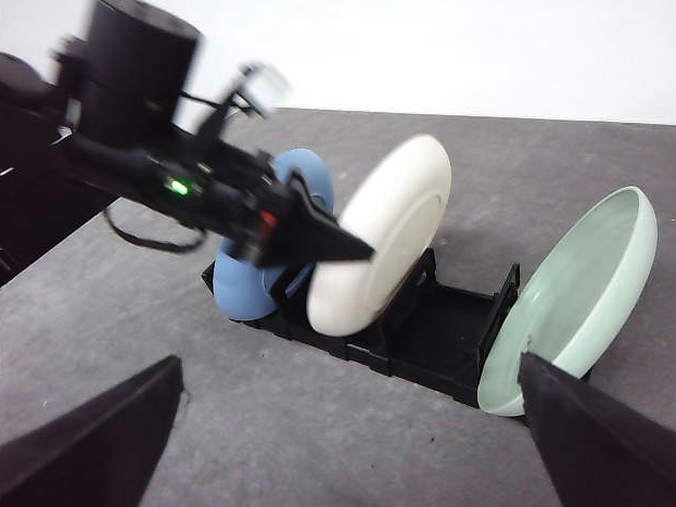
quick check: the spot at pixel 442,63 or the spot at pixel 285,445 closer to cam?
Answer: The spot at pixel 285,445
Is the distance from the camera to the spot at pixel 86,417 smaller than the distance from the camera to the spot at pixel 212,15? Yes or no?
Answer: Yes
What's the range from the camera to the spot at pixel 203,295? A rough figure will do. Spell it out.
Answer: Six hundred fifty-nine millimetres
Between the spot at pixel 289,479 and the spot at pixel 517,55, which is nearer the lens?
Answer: The spot at pixel 289,479
